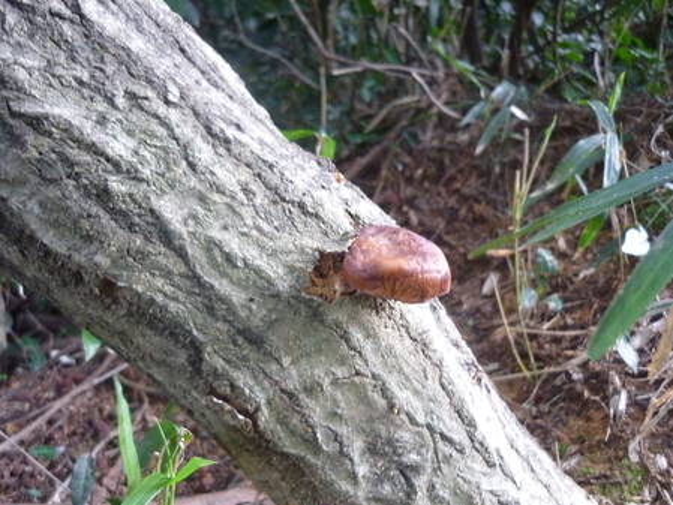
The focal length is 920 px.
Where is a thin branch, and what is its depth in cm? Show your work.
Location: (435, 98)
Endpoints: (411, 74), (456, 119)
Size in the image = √((456 − 411)² + (119 − 74)²) = 64 px
Actual size ≈ 8.0 cm
Depth = focal length × actual size / size in the image = 920 × 8.0 / 64 = 115.0 cm
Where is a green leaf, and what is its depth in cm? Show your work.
Location: (126, 438)
Endpoints: (116, 378), (134, 487)
Size in the image = √((134 − 116)² + (487 − 378)²) = 110 px
Actual size ≈ 8.3 cm
Depth = focal length × actual size / size in the image = 920 × 8.3 / 110 = 69.4 cm
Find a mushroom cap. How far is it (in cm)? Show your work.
Location: (396, 265)
Endpoints: (346, 253), (450, 277)
Size in the image = √((450 − 346)² + (277 − 253)²) = 107 px
Actual size ≈ 6.9 cm
Depth = focal length × actual size / size in the image = 920 × 6.9 / 107 = 59.3 cm
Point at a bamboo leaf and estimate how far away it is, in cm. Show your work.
Location: (573, 165)
Endpoints: (526, 204), (604, 135)
Size in the image = √((604 − 526)² + (204 − 135)²) = 104 px
Actual size ≈ 9.7 cm
Depth = focal length × actual size / size in the image = 920 × 9.7 / 104 = 85.8 cm
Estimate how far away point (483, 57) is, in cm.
124.7
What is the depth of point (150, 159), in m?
0.627
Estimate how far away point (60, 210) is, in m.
0.615
